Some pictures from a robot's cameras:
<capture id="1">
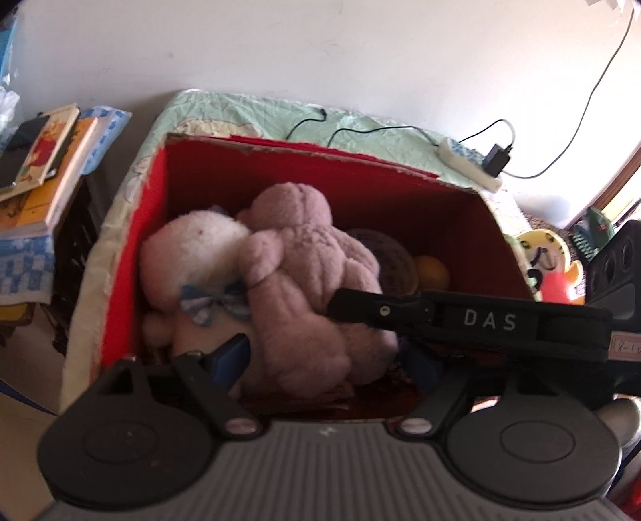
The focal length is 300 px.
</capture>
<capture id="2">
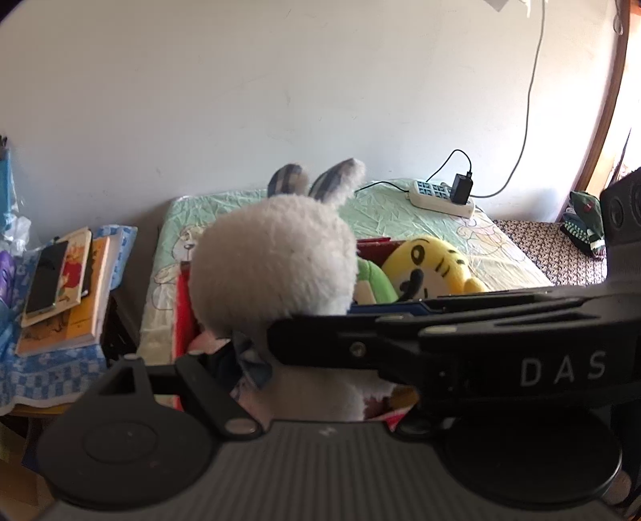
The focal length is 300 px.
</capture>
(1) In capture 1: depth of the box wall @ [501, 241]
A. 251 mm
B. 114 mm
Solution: A
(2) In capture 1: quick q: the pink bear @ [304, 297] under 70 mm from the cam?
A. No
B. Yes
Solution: A
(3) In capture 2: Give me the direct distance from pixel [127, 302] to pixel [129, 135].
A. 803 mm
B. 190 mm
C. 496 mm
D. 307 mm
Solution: C
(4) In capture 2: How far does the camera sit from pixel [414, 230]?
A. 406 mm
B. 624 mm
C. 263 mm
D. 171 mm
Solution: B
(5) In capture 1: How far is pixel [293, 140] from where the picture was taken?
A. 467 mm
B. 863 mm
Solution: A
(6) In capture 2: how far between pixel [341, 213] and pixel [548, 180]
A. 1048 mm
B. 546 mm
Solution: A
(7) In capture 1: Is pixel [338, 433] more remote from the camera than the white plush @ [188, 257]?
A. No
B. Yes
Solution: A
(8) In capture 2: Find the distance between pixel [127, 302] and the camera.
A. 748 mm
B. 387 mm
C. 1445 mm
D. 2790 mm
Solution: A
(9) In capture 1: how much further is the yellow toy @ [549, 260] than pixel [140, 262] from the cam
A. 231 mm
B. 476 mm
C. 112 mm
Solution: A
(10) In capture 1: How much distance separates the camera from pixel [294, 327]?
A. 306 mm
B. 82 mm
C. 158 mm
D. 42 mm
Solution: C
